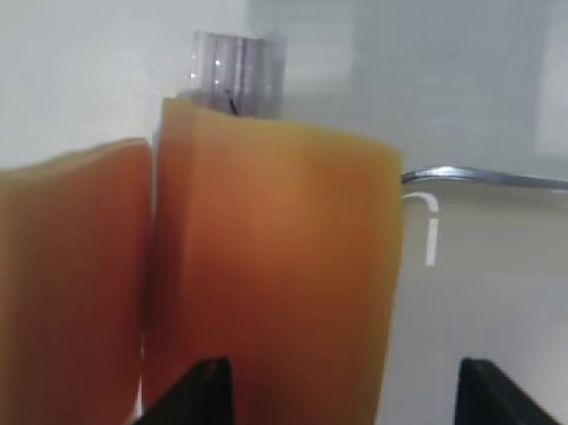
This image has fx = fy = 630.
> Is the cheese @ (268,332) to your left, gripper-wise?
Yep
